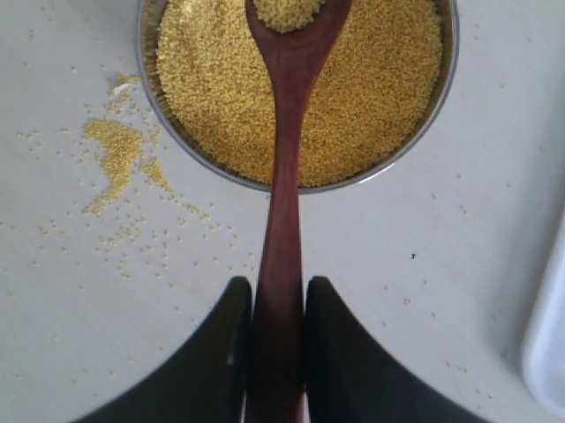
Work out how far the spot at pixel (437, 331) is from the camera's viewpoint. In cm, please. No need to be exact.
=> Somewhere near 26 centimeters.
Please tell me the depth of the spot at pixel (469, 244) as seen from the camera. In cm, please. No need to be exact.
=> About 26 centimeters.
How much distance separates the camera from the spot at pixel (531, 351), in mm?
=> About 249 millimeters.
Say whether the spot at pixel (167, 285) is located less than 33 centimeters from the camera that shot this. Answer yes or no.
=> yes
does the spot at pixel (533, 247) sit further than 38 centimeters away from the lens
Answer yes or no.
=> no
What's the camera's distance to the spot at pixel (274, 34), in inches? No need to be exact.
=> I'd estimate 6 inches.
